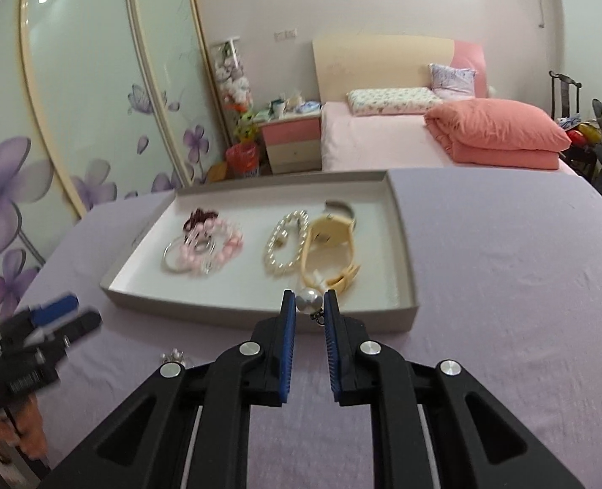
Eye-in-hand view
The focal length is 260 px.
Is it more than 0.6 meters from the camera to the surface at x=175, y=176?
Yes
I'd like the distance from the camera to the surface at x=232, y=162. Use m. Just the number.
1.89
Nearer to camera: the surface at x=145, y=183, or the surface at x=253, y=101?
surface at x=145, y=183
